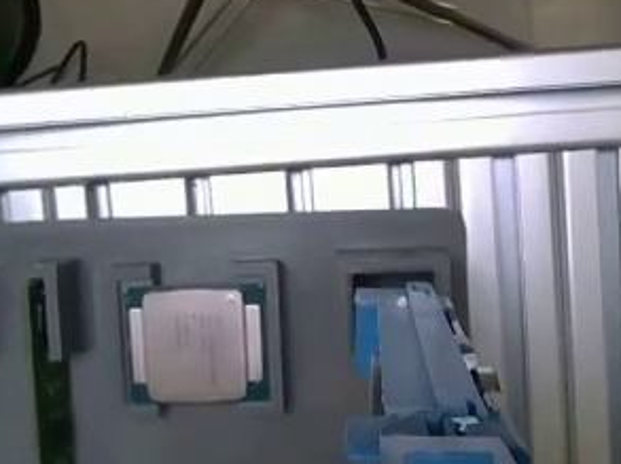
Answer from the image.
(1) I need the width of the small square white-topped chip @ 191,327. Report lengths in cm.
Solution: 4 cm
